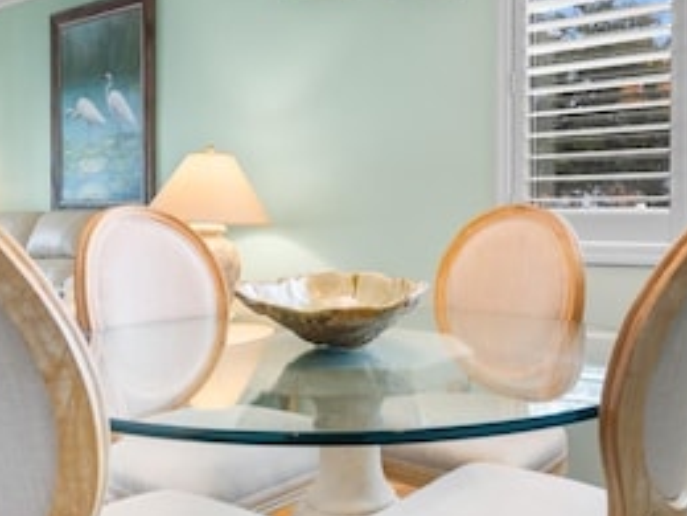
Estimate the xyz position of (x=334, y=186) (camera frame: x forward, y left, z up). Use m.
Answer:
(3.37, 0.04, 0.33)

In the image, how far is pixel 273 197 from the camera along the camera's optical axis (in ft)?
11.9

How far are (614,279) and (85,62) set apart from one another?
10.9ft

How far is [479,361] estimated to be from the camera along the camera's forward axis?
1.62m

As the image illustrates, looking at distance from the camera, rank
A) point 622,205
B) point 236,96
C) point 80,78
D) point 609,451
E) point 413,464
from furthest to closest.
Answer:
point 80,78 → point 236,96 → point 622,205 → point 413,464 → point 609,451

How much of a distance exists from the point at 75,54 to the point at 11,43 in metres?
0.86

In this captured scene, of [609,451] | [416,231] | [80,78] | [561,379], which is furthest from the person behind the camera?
[80,78]

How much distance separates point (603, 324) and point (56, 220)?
10.4 feet

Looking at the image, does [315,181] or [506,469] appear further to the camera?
[315,181]

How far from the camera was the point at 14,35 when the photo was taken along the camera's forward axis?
500cm

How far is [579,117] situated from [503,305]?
0.85m

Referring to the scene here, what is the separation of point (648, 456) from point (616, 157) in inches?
67.0

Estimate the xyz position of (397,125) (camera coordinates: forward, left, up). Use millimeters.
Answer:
(3120, -226, 557)

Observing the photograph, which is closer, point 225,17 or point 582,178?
point 582,178

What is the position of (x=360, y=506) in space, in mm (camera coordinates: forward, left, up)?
(1617, -36, -514)

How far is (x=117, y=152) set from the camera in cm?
435

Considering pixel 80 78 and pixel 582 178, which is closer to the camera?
pixel 582 178

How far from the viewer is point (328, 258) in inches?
135

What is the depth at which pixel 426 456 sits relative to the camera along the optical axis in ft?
6.05

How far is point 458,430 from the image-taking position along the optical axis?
1.14 meters

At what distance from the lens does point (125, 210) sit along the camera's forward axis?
2.17 m

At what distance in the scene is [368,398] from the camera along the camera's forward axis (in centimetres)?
132

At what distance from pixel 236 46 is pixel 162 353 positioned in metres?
2.32
